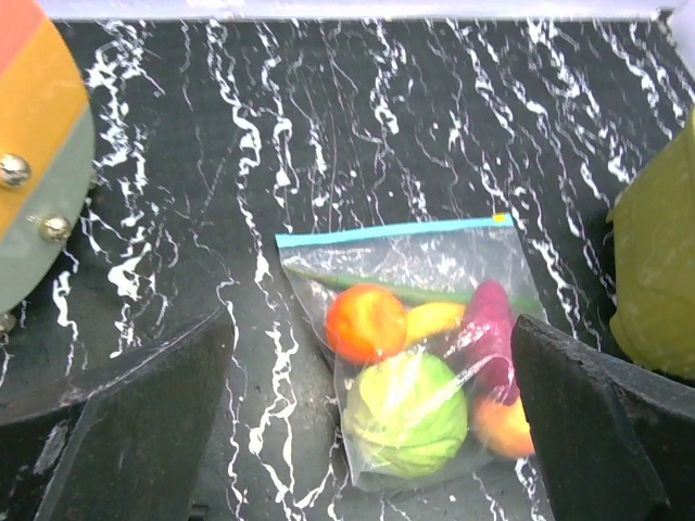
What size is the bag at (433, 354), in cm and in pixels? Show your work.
Real size ~ 25.5 cm
Endpoints: (393, 225), (470, 471)
Apparent size = sqrt((470 - 393)**2 + (471 - 225)**2) = 258 px
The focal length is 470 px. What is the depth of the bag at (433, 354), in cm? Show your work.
Depth = focal length * real size / apparent size = 470 * 25.5 / 258 = 46.5 cm
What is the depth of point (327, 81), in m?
0.589
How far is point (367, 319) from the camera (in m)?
0.399
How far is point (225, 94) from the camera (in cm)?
54.9
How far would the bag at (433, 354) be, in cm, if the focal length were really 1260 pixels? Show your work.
Depth = focal length * real size / apparent size = 1260 * 25.5 / 258 = 124.5 cm
